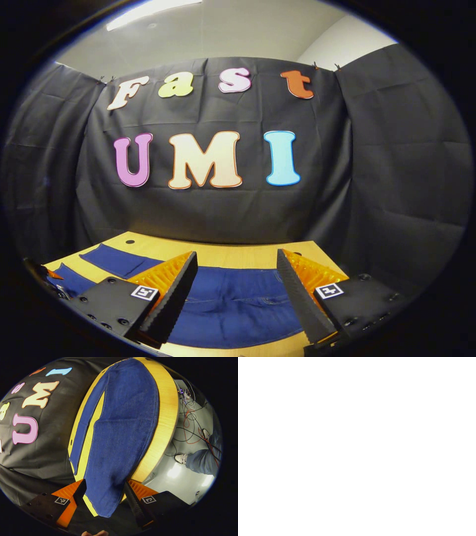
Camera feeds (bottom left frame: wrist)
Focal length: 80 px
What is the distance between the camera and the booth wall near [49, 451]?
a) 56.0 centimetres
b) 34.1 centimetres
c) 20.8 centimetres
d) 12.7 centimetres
a) 56.0 centimetres
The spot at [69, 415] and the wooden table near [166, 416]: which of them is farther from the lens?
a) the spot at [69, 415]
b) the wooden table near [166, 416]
a) the spot at [69, 415]
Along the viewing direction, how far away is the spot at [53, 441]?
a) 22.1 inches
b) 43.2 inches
a) 22.1 inches
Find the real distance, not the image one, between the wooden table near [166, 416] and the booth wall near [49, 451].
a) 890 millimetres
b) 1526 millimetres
a) 890 millimetres
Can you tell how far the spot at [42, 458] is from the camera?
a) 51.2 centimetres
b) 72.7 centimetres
a) 51.2 centimetres
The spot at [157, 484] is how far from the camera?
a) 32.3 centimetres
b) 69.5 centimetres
b) 69.5 centimetres
